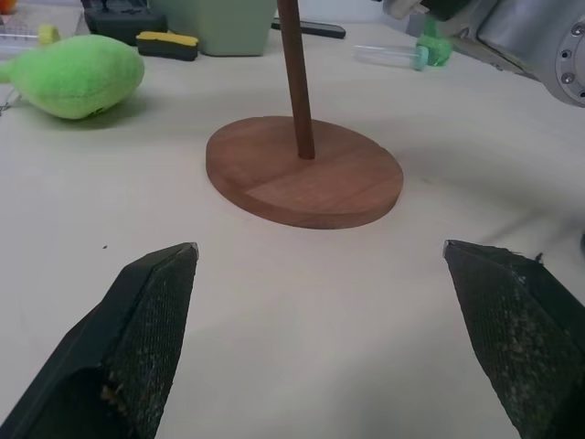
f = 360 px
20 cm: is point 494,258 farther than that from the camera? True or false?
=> false
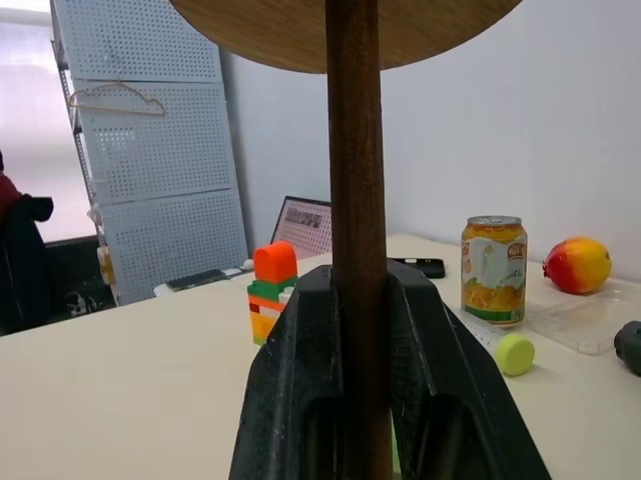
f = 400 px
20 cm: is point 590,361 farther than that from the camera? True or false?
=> true
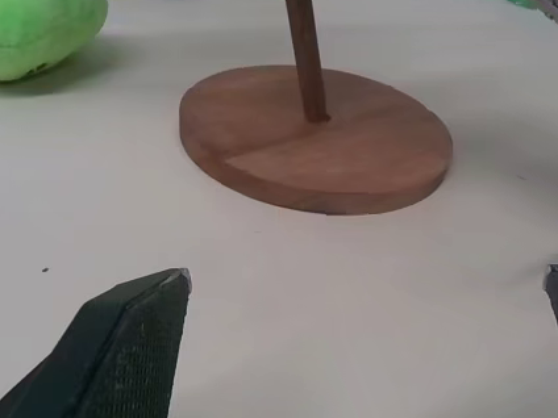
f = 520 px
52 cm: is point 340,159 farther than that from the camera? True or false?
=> false
